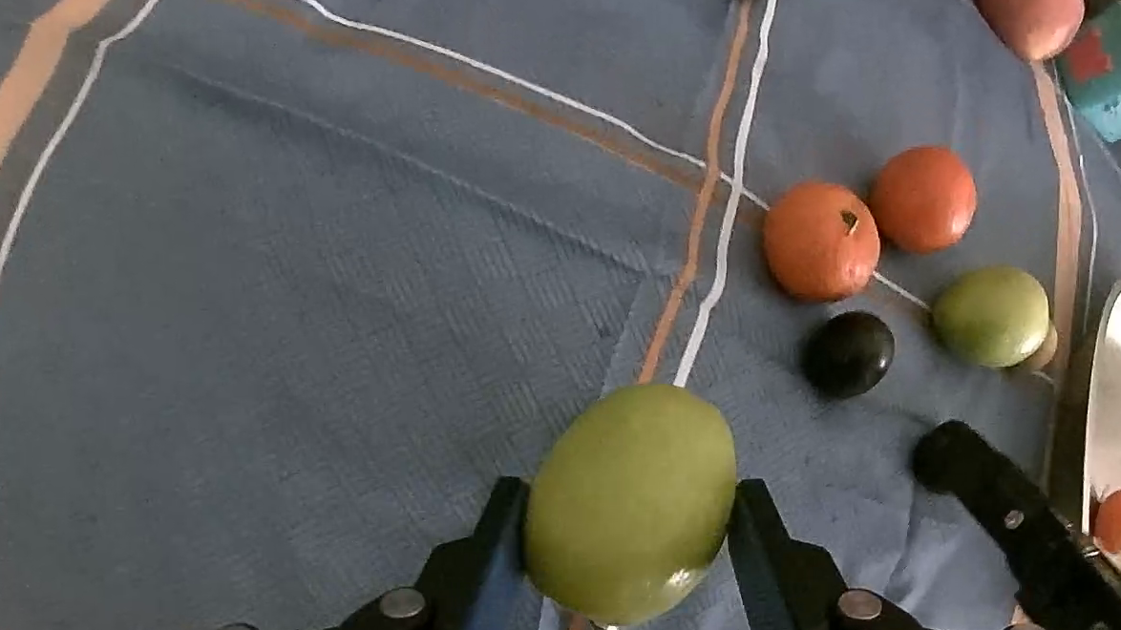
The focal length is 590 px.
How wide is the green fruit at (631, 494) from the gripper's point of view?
1.4 in

